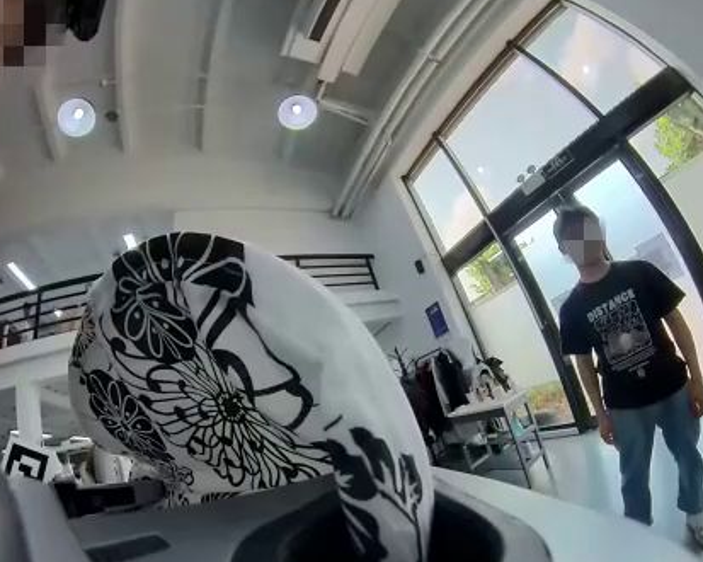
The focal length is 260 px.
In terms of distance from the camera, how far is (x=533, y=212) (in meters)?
2.343

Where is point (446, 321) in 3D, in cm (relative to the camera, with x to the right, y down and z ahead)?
(122.8, 49.6, 313.8)

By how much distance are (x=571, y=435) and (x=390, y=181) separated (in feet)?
14.370

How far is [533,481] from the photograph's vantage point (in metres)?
1.320

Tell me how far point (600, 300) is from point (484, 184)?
2.718m

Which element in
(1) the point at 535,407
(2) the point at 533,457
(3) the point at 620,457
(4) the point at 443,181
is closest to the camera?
(3) the point at 620,457

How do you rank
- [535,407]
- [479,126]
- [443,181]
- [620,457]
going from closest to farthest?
1. [620,457]
2. [535,407]
3. [479,126]
4. [443,181]

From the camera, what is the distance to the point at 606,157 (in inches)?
64.27

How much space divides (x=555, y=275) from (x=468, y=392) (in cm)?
160.5

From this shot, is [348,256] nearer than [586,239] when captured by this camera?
No

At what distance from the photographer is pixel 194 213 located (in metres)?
4.079

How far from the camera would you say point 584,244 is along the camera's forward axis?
743 mm

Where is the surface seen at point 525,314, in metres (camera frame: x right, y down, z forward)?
(1.929, 0.305, 2.443)

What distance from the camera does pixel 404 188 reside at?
4193 mm

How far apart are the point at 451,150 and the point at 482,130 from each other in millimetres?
546

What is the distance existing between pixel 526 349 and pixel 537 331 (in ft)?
0.851

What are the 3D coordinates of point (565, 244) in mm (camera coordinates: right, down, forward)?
(818, -186, 804)

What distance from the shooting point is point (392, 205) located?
4194 millimetres

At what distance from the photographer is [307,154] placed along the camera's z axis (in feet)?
16.172

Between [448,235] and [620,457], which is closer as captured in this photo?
[620,457]

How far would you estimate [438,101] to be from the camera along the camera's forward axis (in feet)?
10.403

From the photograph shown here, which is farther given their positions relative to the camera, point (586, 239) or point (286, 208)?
point (286, 208)

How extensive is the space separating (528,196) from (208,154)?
16.851 feet
